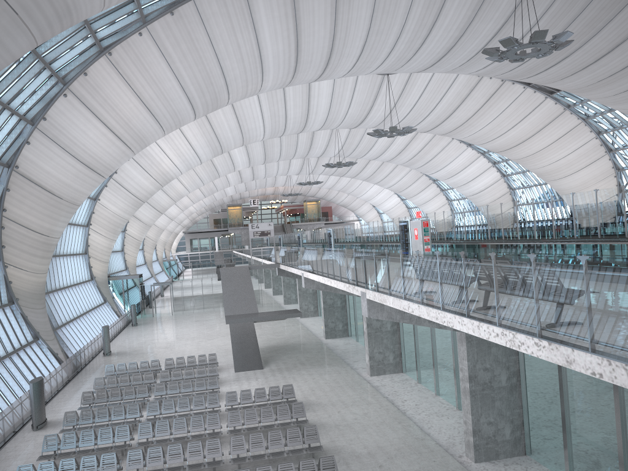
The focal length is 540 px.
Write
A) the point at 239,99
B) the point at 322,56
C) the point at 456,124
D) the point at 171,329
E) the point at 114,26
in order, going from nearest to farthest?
the point at 114,26 → the point at 322,56 → the point at 239,99 → the point at 171,329 → the point at 456,124

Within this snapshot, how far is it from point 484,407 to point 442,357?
18.3 feet

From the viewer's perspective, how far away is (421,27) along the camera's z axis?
97.5ft

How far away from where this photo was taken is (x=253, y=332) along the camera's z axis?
31.0 m

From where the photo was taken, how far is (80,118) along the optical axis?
25553 mm

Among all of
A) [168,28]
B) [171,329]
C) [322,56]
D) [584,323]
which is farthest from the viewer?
[171,329]

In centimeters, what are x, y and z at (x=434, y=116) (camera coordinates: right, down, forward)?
(1117, -1106, 5042)

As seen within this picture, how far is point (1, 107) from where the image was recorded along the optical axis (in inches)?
818

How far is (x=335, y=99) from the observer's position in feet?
152

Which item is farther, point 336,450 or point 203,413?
point 203,413

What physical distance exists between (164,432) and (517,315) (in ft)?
46.7

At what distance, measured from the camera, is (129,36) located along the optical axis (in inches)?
928

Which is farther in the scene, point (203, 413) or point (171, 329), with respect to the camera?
point (171, 329)

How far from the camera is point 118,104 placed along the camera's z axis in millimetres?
26251

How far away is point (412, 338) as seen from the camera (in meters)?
23.7

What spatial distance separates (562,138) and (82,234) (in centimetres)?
4339

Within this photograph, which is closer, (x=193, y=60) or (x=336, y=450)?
(x=336, y=450)

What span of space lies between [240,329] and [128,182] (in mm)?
19565

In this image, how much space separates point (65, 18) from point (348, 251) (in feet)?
32.2

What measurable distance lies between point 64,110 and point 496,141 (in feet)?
136

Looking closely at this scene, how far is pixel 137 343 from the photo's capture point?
123ft

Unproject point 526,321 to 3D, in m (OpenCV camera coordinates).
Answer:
(2.76, 1.12, 7.06)

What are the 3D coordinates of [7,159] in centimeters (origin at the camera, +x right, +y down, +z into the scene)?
(-1365, -340, 2423)
